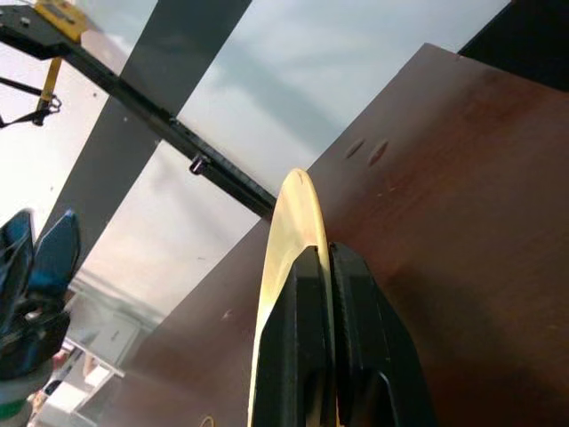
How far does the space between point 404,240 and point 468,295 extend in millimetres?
77

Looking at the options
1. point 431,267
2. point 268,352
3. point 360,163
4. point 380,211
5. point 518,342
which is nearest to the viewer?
point 268,352

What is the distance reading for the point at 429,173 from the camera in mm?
281

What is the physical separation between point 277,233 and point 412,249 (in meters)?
0.096

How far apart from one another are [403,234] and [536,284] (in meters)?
0.110

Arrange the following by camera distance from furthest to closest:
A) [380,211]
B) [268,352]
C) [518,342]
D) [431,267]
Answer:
1. [380,211]
2. [431,267]
3. [518,342]
4. [268,352]

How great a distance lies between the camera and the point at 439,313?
0.639ft

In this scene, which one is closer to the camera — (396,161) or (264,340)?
(264,340)

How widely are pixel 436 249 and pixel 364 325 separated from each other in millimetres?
174

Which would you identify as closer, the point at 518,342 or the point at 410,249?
the point at 518,342

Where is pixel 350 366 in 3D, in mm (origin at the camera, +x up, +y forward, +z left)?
(-29, 65, -12)

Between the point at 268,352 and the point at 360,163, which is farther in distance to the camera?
the point at 360,163

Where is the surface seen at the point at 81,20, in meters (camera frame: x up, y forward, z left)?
(0.438, 0.837, 0.478)

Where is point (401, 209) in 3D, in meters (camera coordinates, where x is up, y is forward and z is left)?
(-0.002, 0.285, -0.092)

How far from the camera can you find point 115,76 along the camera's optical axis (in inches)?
33.63

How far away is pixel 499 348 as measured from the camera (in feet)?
0.516

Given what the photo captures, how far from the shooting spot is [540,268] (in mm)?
160

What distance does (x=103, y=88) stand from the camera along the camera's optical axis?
0.840 meters

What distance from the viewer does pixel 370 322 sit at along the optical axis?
71 mm

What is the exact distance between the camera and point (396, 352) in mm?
67

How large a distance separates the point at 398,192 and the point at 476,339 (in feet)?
0.511

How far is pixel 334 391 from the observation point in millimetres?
68

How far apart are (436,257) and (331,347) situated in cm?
17.2
